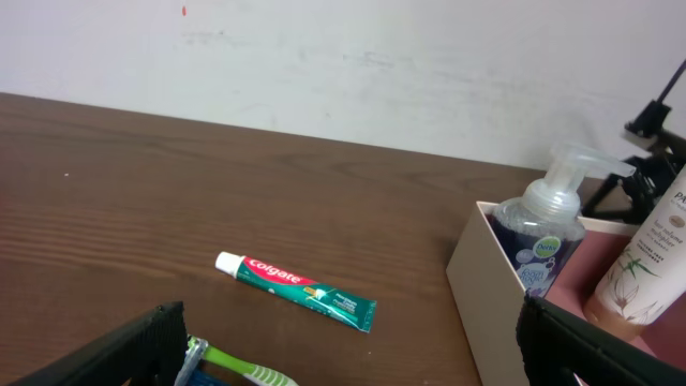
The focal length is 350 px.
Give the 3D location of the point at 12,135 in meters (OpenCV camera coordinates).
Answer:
(-0.434, -0.076, 0.449)

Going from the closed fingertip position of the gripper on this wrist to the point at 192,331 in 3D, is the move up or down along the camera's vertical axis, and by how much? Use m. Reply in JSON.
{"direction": "down", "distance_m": 0.072}

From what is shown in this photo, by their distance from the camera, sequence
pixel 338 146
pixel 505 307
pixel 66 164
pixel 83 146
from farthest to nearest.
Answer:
pixel 338 146, pixel 83 146, pixel 66 164, pixel 505 307

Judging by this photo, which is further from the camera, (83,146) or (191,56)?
(191,56)

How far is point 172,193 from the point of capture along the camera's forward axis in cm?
40.6

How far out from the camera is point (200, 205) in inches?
15.61

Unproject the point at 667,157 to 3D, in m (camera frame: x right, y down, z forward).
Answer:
(0.345, -0.039, 0.370)

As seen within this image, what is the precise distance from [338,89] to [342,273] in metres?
0.332

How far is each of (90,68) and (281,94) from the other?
29.0cm

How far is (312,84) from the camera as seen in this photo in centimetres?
55.7

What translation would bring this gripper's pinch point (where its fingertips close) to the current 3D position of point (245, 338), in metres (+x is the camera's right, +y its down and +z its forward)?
(-0.076, 0.078, 0.173)

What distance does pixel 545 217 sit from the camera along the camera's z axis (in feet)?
0.928

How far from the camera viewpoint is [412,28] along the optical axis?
1.700 feet

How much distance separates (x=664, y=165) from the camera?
14.33 inches

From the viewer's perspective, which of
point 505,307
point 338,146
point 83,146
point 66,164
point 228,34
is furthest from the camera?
point 338,146

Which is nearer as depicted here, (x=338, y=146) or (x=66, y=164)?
(x=66, y=164)

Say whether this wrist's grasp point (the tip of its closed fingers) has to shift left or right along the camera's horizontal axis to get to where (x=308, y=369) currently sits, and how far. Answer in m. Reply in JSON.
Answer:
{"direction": "left", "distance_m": 0.027}

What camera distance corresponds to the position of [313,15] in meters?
0.501

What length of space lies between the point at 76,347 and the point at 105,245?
0.108m

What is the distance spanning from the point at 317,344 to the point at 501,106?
1.667 feet

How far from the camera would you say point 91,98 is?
0.552m

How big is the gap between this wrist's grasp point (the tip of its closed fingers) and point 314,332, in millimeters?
204

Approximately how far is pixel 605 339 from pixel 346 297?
0.822 ft

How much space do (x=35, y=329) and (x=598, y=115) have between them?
800 mm

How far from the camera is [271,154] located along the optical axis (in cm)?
52.9

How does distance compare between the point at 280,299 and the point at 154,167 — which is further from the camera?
the point at 154,167

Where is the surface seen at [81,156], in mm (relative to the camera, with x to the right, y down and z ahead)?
(-335, -48, 437)
